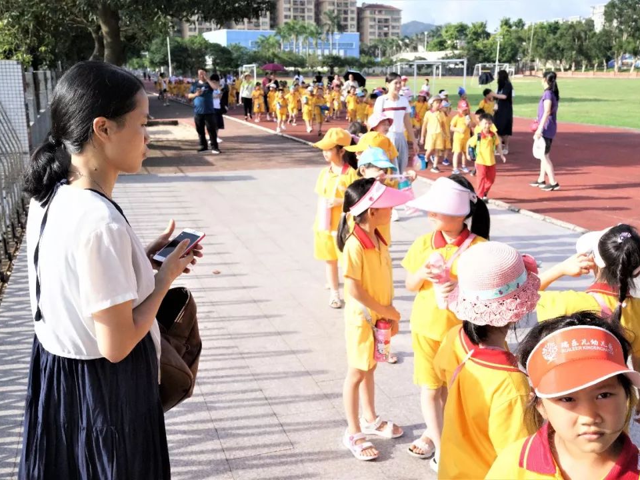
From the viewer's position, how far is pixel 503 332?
2.35 metres

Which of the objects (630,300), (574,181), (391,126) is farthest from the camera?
(574,181)

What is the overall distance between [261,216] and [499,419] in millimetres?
7028

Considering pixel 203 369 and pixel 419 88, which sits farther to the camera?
pixel 419 88

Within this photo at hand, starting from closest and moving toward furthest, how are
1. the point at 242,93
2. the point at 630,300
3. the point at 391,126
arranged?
the point at 630,300 → the point at 391,126 → the point at 242,93

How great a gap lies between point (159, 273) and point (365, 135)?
472 cm

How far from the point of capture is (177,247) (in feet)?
6.72

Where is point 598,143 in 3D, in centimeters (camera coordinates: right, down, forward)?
(714, -247, 1671)

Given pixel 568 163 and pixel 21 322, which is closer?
pixel 21 322

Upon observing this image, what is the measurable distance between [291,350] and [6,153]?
4889 mm

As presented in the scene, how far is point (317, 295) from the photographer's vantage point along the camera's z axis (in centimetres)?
593

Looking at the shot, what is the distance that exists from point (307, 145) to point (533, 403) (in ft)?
51.3

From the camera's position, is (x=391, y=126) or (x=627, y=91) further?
(x=627, y=91)

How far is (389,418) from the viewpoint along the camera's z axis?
384cm

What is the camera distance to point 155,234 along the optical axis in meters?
7.99

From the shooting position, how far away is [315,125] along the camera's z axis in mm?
22912

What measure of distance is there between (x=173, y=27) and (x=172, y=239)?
16.4 m

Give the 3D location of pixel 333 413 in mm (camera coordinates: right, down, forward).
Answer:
(78, 1032, 3913)

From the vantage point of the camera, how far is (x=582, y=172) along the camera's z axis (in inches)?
497

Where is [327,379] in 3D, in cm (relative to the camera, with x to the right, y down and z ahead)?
(5, 92, 433)

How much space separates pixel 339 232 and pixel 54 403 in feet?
6.86

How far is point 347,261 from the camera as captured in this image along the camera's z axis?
3.31m

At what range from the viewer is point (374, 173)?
5.35 meters
